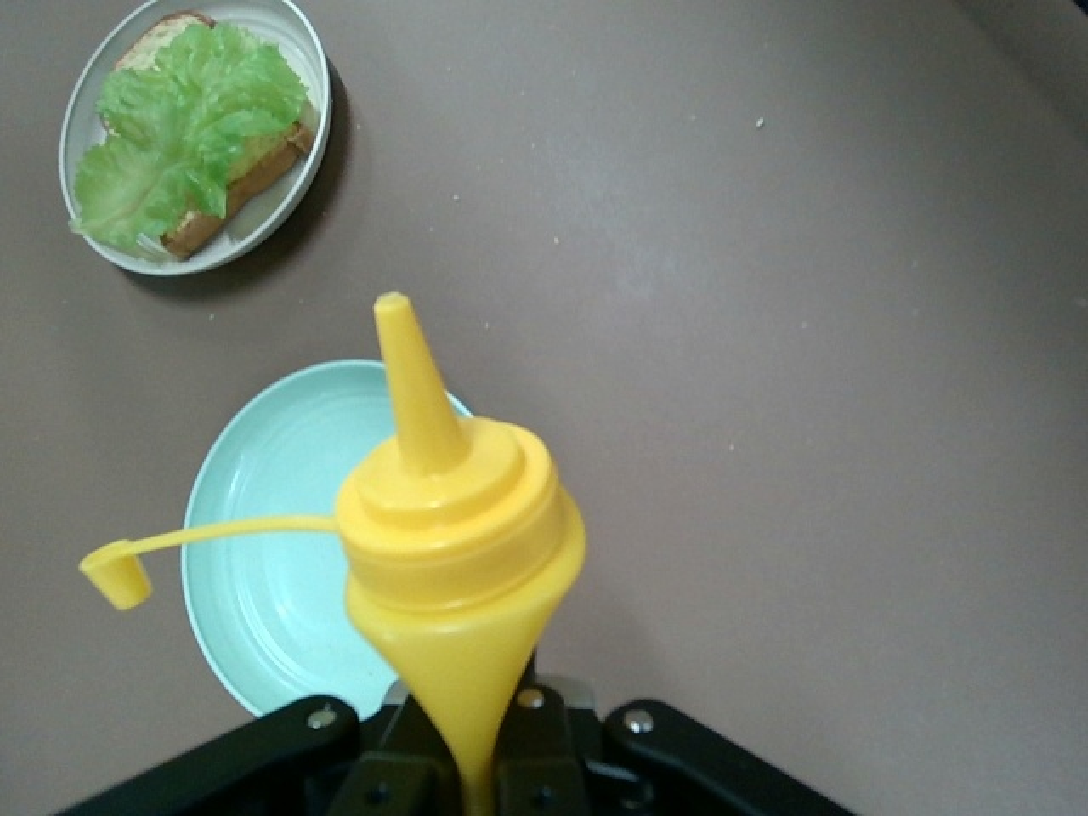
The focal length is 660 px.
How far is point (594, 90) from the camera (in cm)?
37.9
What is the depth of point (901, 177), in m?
0.331
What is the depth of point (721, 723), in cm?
31.4
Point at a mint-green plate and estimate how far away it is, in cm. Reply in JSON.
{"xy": [277, 638], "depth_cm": 36.7}
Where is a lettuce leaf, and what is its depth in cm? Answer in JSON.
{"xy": [221, 89], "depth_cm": 39.4}
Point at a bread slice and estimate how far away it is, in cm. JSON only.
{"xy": [274, 153], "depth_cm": 40.0}
